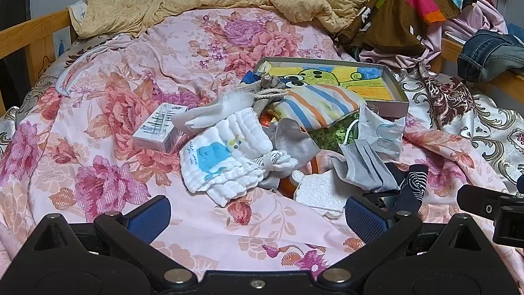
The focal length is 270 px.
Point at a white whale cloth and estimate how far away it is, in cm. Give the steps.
Position in the image: (225, 161)
Endpoints: (184, 183), (268, 138)
Size in the image = sqrt((268 - 184)**2 + (183 - 138)**2) = 95 px
True size ~ 11.0 cm
Distance from the camera = focal length * true size / size in the image = 270 * 11.0 / 95 = 31.3 cm
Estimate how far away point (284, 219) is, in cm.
27.8
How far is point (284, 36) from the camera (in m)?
0.833
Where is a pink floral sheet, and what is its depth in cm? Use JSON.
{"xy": [70, 160], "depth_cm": 27.2}
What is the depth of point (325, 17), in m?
0.841
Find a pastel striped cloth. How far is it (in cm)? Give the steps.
Position in the image: (318, 106)
Endpoints: (270, 114), (363, 98)
Size in the image = sqrt((363 - 270)**2 + (114 - 98)**2) = 94 px
True size ~ 15.4 cm
Distance from the camera = focal length * true size / size in the image = 270 * 15.4 / 94 = 44.2 cm
